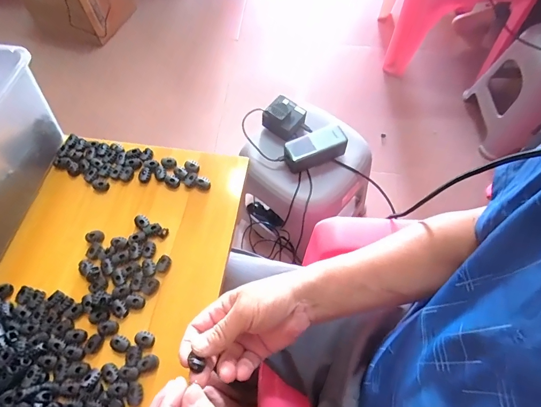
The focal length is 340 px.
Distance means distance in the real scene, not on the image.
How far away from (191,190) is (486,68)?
1.16 meters

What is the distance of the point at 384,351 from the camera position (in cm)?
38.6

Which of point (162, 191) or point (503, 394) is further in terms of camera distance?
point (162, 191)

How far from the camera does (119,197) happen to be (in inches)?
19.28

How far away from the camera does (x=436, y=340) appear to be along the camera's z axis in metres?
0.31

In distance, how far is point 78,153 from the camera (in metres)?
0.52

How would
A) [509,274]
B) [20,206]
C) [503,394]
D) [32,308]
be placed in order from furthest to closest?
[20,206], [32,308], [509,274], [503,394]

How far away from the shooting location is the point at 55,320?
1.332 ft

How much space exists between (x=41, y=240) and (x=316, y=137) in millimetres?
517

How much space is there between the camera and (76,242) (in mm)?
457

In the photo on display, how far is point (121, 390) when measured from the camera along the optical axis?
1.219 ft

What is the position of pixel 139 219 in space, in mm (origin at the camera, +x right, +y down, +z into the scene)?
(-179, 22, 464)

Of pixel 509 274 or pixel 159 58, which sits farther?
pixel 159 58

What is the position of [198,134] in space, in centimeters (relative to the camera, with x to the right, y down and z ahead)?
(-30.1, -28.6, 141.6)

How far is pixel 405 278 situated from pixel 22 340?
1.437ft

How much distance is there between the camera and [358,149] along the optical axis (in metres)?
0.79

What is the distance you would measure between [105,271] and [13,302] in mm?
110

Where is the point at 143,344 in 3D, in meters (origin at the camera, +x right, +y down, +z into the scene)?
(-0.147, 0.162, 0.394)

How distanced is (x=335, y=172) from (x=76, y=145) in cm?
49.0

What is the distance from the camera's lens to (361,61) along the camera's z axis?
140.6cm

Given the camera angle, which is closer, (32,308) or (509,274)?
(509,274)

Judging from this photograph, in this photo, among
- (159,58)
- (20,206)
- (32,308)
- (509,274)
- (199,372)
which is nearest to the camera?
(509,274)

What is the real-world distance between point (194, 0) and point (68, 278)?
1.54 m
